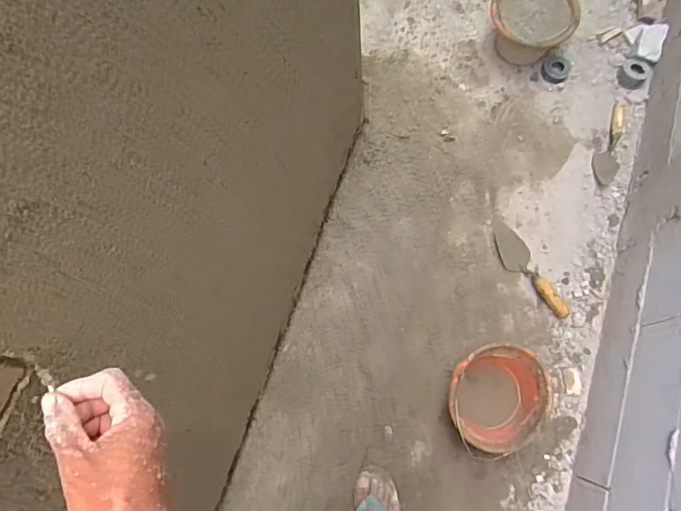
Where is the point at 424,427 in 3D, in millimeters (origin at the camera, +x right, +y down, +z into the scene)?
(221, 452, 1253)

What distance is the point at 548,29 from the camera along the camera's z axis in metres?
1.414

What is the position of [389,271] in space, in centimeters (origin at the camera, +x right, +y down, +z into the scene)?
(14.1, 4.7, 135.6)

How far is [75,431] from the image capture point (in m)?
0.356

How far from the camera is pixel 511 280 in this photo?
1.360 meters

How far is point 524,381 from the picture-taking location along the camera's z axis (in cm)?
117.0

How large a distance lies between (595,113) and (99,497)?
1585 mm

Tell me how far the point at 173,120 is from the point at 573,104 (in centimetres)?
139.5

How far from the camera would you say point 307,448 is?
48.47 inches

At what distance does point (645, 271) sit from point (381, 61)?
1.022 metres

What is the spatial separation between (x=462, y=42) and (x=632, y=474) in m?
1.336

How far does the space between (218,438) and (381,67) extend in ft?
4.061

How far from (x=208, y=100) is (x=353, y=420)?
96.5 cm

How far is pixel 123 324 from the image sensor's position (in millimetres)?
491

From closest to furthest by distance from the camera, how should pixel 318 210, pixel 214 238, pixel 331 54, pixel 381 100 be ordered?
1. pixel 214 238
2. pixel 331 54
3. pixel 318 210
4. pixel 381 100

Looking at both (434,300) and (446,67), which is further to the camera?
(446,67)

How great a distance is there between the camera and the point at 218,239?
658 mm

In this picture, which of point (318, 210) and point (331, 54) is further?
point (318, 210)

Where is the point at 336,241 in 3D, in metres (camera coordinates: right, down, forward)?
(-0.011, -0.041, 1.393)

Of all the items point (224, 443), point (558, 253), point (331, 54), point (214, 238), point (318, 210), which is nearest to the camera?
point (214, 238)

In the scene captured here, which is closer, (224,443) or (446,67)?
(224,443)

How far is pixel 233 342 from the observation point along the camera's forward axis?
107.0 cm

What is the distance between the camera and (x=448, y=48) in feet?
5.264
